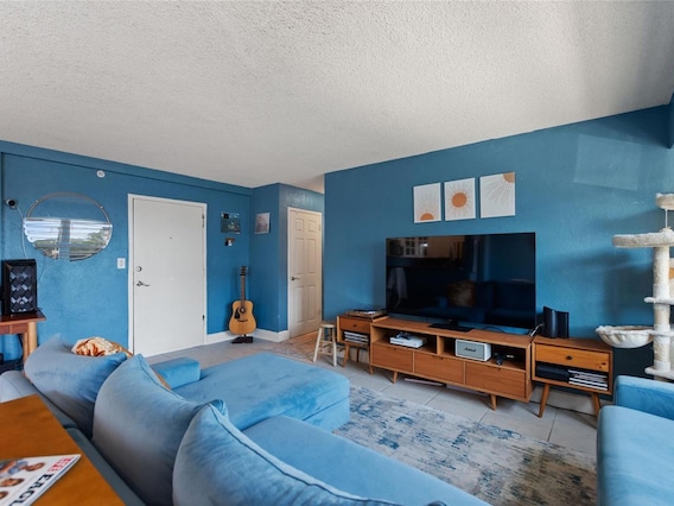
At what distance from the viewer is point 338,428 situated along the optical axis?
7.41 feet

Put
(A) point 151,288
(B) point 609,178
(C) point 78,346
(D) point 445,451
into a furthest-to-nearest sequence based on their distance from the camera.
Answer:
(A) point 151,288, (B) point 609,178, (D) point 445,451, (C) point 78,346

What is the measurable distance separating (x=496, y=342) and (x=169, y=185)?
164 inches

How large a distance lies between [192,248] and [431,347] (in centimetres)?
338

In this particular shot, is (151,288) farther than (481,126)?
Yes

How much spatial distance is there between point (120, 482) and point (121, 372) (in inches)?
17.1

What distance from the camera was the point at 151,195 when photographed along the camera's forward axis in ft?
13.4

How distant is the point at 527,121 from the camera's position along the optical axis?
262 cm

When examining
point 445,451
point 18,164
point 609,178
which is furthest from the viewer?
point 18,164

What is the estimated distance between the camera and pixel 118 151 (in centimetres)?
338

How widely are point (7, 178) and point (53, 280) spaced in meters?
1.05

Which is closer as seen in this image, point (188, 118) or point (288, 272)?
point (188, 118)

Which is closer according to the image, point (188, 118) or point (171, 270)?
point (188, 118)

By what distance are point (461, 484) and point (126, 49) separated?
2.91 metres

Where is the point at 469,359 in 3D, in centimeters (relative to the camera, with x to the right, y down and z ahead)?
(110, 88, 265)

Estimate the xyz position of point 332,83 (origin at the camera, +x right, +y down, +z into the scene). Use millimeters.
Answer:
(-23, -1081, 2061)

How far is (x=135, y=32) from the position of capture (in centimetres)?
160

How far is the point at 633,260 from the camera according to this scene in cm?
240

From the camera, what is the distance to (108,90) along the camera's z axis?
215 centimetres

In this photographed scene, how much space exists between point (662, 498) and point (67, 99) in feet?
12.1

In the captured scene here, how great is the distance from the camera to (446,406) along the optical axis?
2.62m

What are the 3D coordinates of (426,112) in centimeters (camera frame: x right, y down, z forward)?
(69, -108, 246)

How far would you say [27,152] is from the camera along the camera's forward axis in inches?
126
